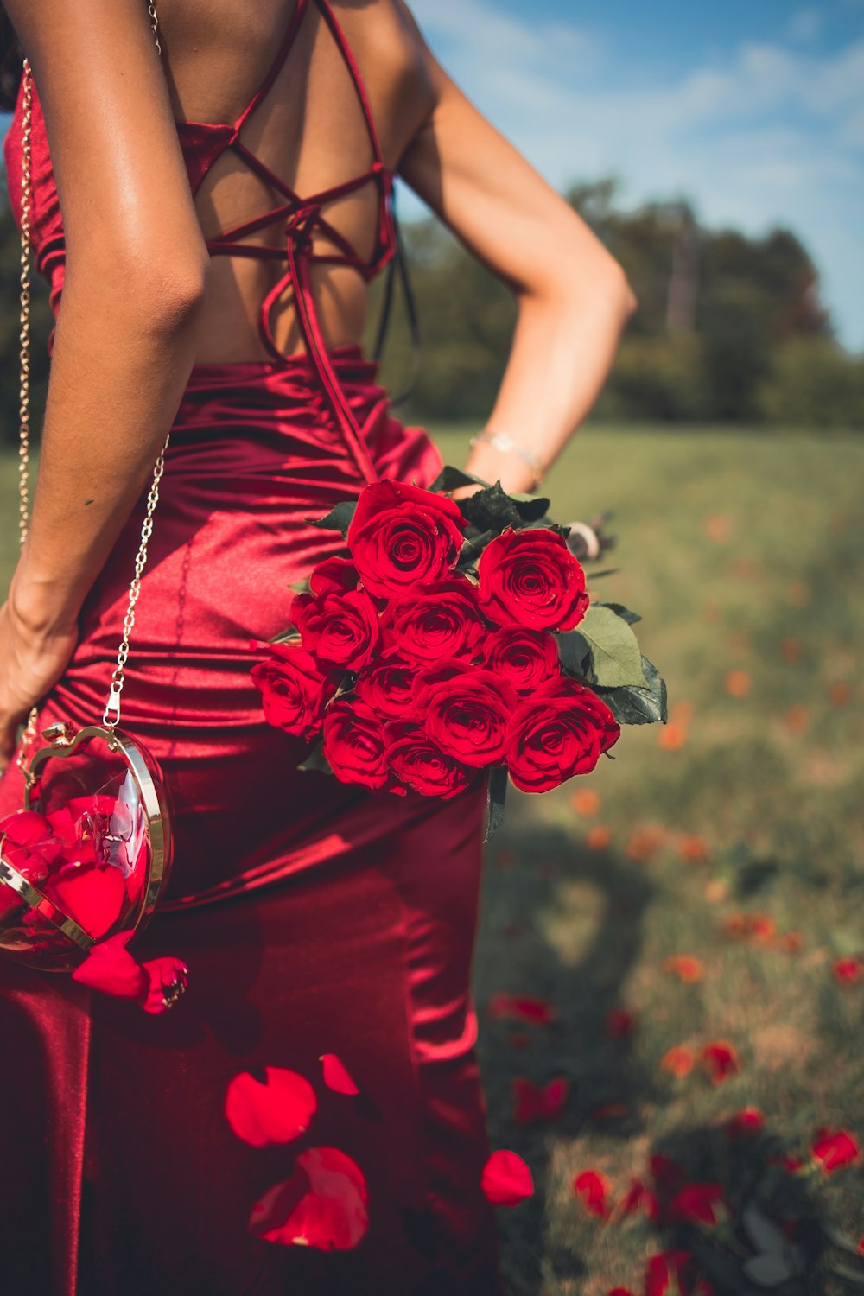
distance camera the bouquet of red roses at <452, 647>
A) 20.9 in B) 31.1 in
B
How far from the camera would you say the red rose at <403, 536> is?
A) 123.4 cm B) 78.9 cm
B
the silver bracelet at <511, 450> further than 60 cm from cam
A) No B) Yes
B
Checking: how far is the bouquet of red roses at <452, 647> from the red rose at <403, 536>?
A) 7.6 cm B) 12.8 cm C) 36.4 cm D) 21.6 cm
A
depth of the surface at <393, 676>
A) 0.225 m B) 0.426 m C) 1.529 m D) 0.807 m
D
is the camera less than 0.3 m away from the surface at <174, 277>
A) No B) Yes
A
